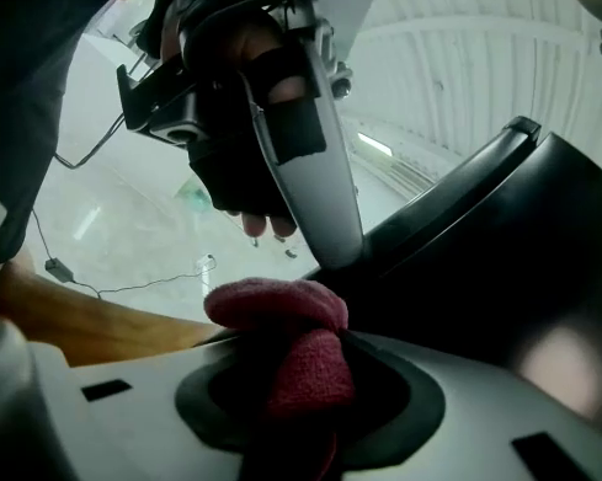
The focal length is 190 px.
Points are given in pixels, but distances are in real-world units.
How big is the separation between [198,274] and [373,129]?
13.044 ft

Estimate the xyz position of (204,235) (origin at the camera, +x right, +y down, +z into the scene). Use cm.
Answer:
(-92.2, -4.8, 168.8)

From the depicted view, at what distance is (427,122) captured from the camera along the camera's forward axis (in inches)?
83.50

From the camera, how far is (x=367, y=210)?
4172 mm

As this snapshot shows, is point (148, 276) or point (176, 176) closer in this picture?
point (148, 276)

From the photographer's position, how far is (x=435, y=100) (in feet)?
5.583

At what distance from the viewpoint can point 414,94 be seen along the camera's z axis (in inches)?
76.52

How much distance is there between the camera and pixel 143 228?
112.4 cm

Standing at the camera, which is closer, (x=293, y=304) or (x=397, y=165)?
(x=293, y=304)

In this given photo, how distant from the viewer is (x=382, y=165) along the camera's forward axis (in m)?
4.115

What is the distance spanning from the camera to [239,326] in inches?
3.63

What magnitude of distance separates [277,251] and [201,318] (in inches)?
71.13

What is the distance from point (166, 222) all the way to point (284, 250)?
200.2 cm

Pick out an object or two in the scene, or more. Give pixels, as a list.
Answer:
- fridge [557, 261]
- cloth [299, 348]

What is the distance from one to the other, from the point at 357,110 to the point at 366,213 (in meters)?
2.467

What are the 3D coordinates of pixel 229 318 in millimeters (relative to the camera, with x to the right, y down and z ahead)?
(-37, 40, 89)

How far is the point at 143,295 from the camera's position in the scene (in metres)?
0.878

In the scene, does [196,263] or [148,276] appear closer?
[148,276]
